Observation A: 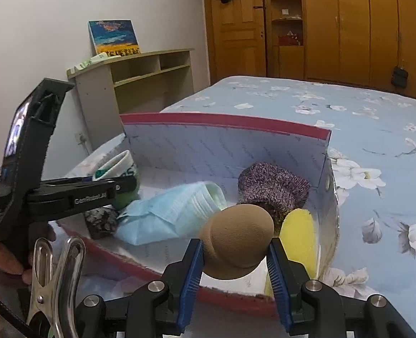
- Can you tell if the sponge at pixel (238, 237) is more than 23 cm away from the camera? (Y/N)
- N.
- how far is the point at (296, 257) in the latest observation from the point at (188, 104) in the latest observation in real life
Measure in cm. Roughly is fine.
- Straight line: 69 cm.
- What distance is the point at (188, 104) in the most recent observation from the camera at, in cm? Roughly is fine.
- Its depth is about 74 cm.
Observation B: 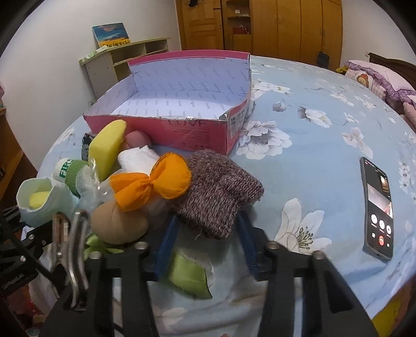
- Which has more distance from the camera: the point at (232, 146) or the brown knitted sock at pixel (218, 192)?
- The farther one is the point at (232, 146).
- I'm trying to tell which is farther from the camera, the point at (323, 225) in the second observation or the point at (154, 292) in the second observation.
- My answer is the point at (323, 225) in the second observation.
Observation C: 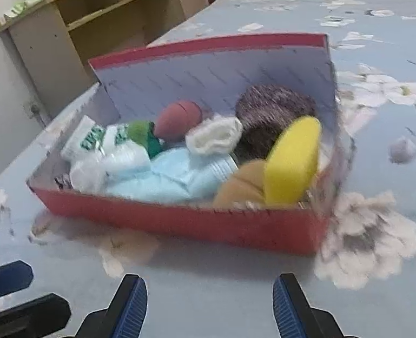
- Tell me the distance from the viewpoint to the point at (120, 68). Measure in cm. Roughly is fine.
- It's roughly 37 cm from the lens.
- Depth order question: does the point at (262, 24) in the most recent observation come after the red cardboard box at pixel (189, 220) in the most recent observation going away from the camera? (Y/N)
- Y.
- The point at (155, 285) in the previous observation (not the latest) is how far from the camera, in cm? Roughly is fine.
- Somewhere near 10 cm.
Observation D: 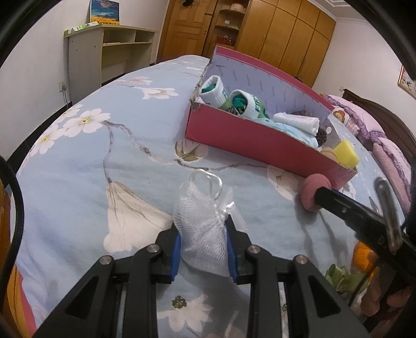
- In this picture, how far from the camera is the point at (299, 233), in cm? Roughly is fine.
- 13 cm, roughly.
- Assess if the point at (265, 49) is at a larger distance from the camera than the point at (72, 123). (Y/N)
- Y.
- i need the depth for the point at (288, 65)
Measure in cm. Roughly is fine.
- Roughly 199 cm from the viewpoint.
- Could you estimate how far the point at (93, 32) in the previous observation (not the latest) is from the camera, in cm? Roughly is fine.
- Maybe 182 cm.
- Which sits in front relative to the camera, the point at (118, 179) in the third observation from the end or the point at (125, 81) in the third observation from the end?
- The point at (118, 179) in the third observation from the end is in front.
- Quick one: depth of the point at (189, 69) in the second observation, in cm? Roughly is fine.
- Approximately 27 cm.
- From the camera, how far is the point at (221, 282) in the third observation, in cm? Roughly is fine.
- That's 22 cm.
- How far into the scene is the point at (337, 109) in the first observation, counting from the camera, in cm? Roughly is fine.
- Depth: 60 cm.
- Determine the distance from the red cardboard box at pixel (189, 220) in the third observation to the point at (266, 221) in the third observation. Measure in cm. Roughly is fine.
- I'd say 6 cm.
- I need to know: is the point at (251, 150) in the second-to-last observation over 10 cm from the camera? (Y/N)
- Y.
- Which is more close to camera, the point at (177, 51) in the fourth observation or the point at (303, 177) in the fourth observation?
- The point at (303, 177) in the fourth observation.
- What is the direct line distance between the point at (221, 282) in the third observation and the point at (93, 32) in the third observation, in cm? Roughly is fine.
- I'd say 197 cm.
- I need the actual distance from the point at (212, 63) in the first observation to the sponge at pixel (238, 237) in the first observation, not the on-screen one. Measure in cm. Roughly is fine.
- Straight line: 362 cm.
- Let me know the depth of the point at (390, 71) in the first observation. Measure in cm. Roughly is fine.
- Roughly 181 cm from the viewpoint.
